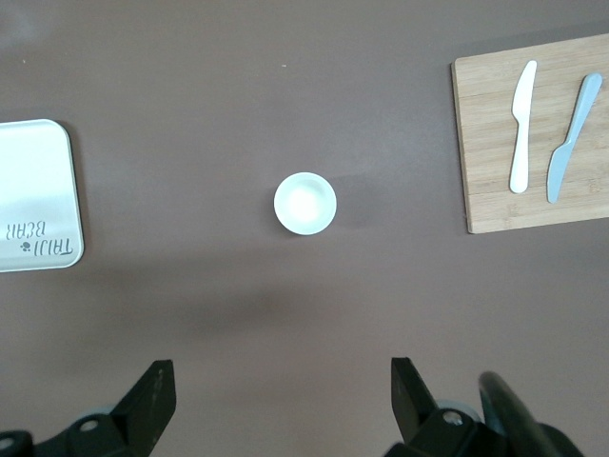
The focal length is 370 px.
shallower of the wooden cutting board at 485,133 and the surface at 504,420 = surface at 504,420
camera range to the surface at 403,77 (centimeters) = 50.8
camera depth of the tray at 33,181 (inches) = 21.6
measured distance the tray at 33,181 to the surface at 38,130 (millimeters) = 75
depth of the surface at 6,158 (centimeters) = 54.8
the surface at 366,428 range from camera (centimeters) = 55.7
